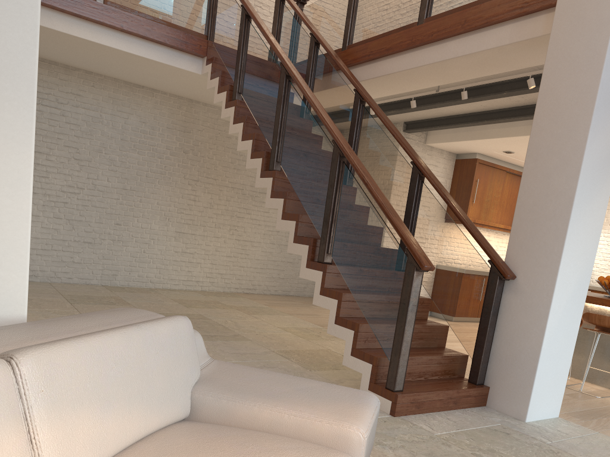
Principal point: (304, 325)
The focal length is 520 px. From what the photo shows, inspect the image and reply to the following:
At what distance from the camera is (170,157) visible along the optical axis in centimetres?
773

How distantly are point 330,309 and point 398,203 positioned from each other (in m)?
1.41

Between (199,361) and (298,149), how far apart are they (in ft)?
9.75

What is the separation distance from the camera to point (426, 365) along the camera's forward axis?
13.1 ft

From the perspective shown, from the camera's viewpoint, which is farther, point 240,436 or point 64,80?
point 64,80

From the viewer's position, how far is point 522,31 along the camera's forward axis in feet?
13.5

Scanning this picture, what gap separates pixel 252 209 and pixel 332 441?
723 cm

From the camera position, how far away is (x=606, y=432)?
3852mm

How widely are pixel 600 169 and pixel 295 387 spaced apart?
2.91m

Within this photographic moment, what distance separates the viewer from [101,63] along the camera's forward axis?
6439 mm

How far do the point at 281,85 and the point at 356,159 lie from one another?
4.63 feet

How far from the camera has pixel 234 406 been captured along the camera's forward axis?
6.50 feet

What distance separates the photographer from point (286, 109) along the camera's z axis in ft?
15.8

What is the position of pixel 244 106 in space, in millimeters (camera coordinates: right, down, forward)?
(-651, -2354, 5592)

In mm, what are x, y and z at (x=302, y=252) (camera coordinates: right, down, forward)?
(-23, -632, 4479)

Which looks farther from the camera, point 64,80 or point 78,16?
point 64,80

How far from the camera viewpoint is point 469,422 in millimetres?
3633

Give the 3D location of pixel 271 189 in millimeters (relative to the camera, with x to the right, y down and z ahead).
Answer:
(-313, -1284, 4911)

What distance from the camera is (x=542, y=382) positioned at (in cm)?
383

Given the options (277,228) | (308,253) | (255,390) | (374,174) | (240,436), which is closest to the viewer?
(240,436)

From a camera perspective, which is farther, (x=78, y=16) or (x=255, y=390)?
(x=78, y=16)

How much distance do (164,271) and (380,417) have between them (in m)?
5.49

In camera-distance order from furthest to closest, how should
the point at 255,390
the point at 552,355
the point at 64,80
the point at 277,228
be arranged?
the point at 64,80
the point at 277,228
the point at 552,355
the point at 255,390
